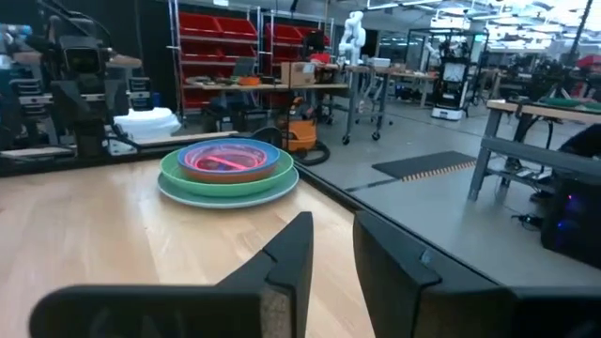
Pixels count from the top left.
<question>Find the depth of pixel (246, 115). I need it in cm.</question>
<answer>Looks like 282.4 centimeters.</answer>
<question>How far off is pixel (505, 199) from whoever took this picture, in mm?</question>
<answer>Depth: 2611 millimeters.</answer>
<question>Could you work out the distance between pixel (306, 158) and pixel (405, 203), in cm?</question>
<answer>Just about 105.1 centimeters.</answer>
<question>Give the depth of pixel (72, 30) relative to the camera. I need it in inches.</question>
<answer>Its depth is about 18.2 inches.</answer>
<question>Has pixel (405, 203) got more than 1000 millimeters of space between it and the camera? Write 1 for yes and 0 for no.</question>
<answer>1</answer>
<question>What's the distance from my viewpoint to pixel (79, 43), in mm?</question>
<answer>It's 443 millimeters away.</answer>
